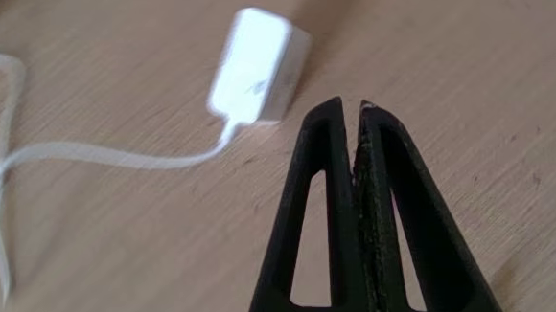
In terms of distance to the camera, which is greater: the spot at pixel (403,2) or the spot at pixel (555,285)?
Answer: It would be the spot at pixel (403,2).
In terms of distance to the camera, which is greater: the spot at pixel (396,29) or the adapter at (258,65)?
Answer: It would be the spot at pixel (396,29).
Could you tell me how far apart the adapter at (258,65) and the spot at pixel (395,13) really are, in centimeters?
Answer: That's roughly 11 cm.
